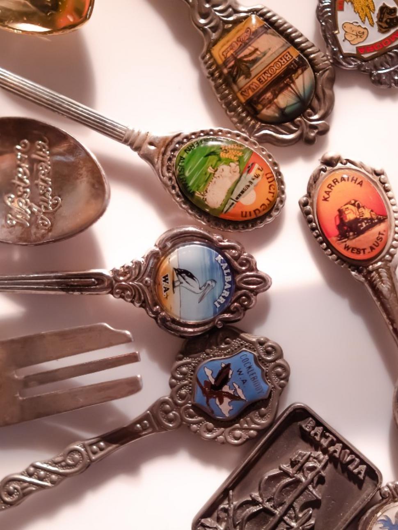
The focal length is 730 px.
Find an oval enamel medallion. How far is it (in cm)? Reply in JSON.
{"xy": [265, 71], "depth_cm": 12.5}
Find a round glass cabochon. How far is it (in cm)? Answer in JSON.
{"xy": [226, 179], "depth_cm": 12.2}
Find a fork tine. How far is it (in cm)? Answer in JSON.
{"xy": [78, 397], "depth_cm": 12.0}
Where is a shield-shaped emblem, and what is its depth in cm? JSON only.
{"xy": [229, 385], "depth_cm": 12.2}
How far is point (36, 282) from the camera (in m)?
0.118
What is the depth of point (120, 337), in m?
0.120
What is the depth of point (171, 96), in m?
0.127
